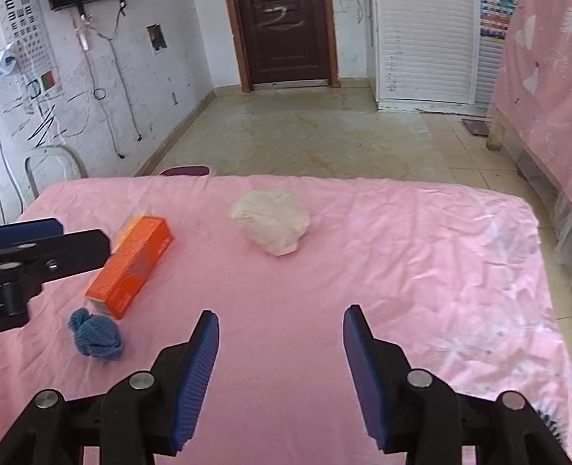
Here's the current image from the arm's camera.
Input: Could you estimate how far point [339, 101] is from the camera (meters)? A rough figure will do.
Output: 2.5 m
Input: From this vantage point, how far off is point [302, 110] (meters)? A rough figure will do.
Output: 2.4 m
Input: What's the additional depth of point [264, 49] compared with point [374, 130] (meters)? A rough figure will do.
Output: 0.6 m
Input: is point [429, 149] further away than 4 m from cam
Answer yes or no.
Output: no
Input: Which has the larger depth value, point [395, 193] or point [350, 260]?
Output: point [395, 193]
